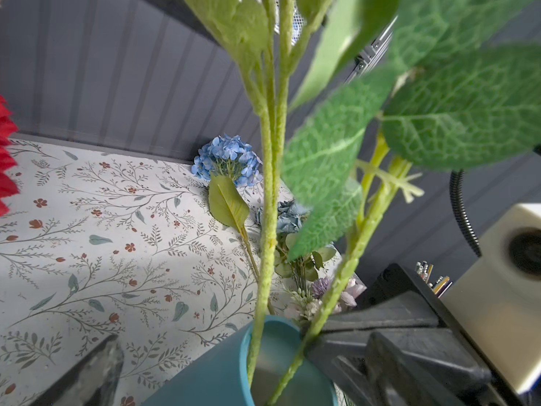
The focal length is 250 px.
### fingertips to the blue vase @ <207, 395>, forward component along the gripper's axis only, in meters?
The gripper's remaining advance to be level with the blue vase @ <207, 395> is 0.019 meters.

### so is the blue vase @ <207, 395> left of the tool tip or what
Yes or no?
yes

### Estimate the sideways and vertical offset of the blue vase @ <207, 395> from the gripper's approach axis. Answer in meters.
Aligning the claw with the blue vase @ <207, 395> in the gripper frame takes 0.019 meters to the left and 0.066 meters down.

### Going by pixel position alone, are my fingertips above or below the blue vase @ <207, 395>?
The fingertips appear above the blue vase @ <207, 395> in the shot.

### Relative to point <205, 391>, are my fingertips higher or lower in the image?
In the image, the fingertips appear higher than point <205, 391>.

